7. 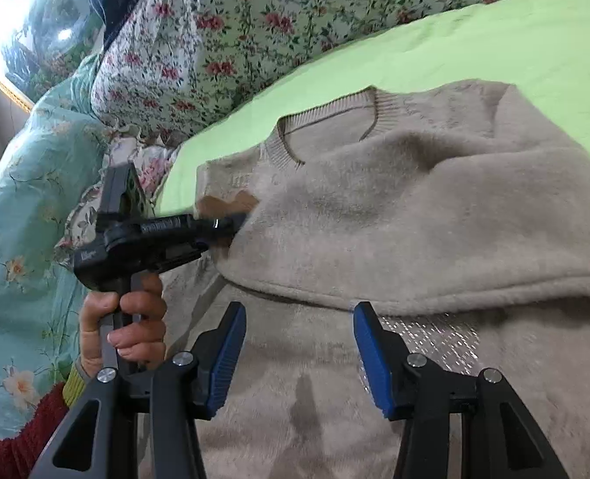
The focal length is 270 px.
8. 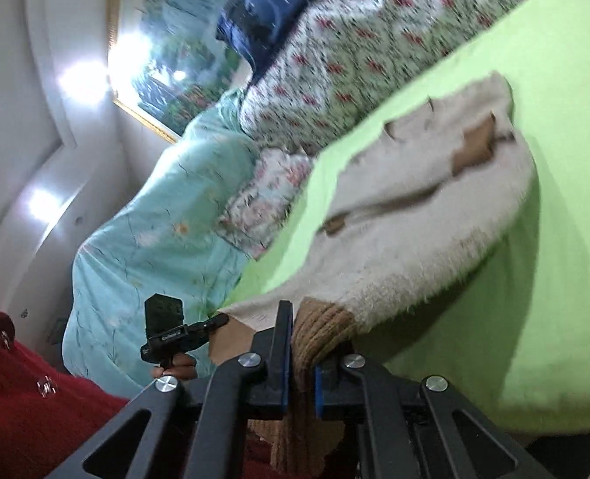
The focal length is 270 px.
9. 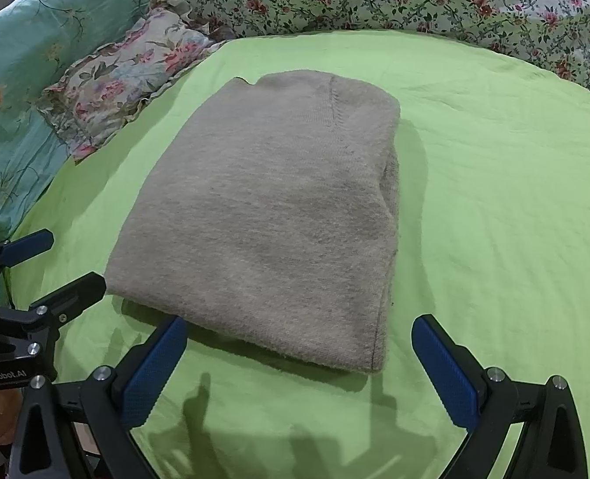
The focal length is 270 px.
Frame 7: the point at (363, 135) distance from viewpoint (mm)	241
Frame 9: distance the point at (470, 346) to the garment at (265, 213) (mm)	163
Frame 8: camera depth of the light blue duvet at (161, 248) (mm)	771
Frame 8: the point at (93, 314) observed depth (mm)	556
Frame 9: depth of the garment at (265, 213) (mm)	170
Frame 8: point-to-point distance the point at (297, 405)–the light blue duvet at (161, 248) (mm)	806
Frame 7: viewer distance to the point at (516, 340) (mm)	90
